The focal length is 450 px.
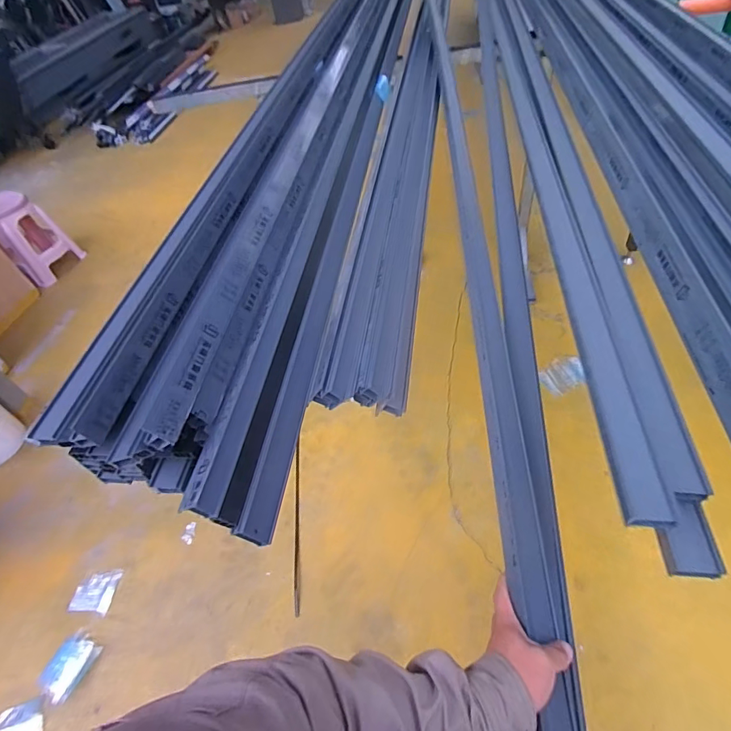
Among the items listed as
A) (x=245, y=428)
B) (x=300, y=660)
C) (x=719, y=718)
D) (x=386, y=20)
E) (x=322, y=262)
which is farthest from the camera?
(x=386, y=20)

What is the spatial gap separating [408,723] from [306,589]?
1233 millimetres

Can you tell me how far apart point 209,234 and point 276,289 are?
0.691ft

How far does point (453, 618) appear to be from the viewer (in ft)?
4.443

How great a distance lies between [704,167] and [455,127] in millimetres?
597

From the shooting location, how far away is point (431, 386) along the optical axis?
6.620 ft

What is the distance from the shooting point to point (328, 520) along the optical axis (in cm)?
168.9

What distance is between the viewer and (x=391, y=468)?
1.802 meters

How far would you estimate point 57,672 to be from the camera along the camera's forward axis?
1375mm

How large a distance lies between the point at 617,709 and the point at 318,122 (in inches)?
67.56

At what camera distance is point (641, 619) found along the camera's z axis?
126.9cm

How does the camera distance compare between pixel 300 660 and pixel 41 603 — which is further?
pixel 41 603

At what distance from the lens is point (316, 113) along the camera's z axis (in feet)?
3.730

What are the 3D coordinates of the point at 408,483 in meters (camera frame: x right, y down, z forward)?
(0.169, 0.460, 1.742)

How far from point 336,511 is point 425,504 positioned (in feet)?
1.114

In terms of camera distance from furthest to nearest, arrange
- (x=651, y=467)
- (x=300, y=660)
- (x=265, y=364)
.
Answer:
(x=265, y=364) → (x=651, y=467) → (x=300, y=660)

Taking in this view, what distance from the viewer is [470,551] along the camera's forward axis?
1.486m

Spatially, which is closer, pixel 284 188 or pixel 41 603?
pixel 284 188

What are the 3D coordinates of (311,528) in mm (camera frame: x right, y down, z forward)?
(-200, 608, 1670)

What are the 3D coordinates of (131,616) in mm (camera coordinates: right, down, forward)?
(-783, 841, 1504)

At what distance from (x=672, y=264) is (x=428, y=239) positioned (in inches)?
71.50

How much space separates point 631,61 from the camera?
1248 mm

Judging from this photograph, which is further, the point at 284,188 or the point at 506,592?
the point at 284,188
